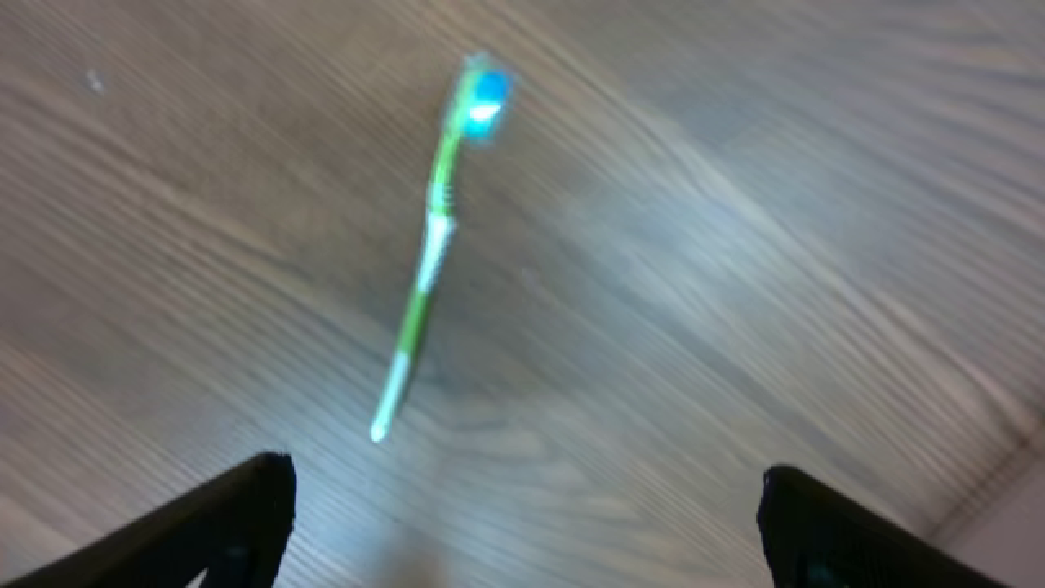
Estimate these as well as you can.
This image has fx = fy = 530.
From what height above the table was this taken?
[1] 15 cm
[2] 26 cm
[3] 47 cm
2
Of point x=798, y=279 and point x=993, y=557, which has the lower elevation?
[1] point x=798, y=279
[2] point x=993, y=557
1
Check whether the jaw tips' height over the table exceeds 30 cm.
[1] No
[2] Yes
1
